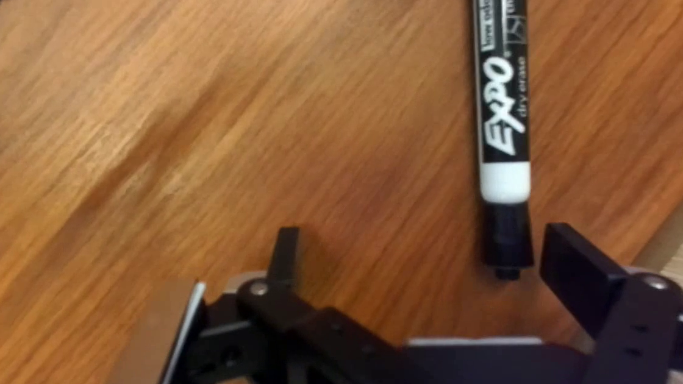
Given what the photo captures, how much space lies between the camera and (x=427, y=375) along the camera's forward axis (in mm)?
76

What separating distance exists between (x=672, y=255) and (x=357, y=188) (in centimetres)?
12.4

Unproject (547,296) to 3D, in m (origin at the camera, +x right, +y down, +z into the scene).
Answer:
(0.079, 0.040, 0.171)

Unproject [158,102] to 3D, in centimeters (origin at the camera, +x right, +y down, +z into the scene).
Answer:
(-6.3, -3.1, 15.5)

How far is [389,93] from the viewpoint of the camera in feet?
0.528

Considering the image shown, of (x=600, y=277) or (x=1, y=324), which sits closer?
(x=600, y=277)

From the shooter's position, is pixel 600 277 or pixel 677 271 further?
pixel 677 271

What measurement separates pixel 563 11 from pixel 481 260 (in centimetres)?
9.7

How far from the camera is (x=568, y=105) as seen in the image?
166 millimetres

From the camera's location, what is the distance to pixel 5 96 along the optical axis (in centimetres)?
15.1

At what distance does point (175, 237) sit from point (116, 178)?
2.9 centimetres

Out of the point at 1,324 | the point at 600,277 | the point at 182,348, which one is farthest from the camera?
the point at 1,324

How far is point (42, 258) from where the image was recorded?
0.156m

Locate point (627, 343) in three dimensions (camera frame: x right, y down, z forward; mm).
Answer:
(53, 28, 83)

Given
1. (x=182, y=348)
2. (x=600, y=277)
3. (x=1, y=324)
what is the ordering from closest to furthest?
(x=182, y=348)
(x=600, y=277)
(x=1, y=324)

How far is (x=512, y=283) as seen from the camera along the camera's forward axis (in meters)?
0.170

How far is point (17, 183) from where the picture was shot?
0.154 metres

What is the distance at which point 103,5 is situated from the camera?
0.151 meters

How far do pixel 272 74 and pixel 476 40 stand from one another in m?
0.073

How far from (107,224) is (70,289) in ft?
0.085

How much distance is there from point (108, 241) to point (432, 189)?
0.382 feet

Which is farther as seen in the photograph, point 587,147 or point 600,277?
point 587,147

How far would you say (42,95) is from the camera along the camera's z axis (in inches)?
5.98
